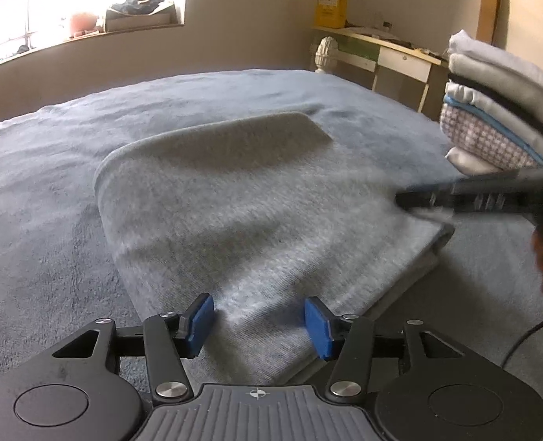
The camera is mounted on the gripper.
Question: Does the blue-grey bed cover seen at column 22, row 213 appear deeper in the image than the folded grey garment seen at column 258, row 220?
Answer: Yes.

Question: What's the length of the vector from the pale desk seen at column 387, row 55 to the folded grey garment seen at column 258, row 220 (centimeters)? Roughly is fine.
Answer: Approximately 135 cm.

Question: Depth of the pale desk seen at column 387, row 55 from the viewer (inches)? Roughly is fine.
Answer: Approximately 45 in.

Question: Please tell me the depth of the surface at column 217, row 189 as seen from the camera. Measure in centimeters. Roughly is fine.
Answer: Approximately 22 cm.

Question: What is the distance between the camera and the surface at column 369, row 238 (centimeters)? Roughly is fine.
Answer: Approximately 19 cm.

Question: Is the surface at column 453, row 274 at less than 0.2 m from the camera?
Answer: No.

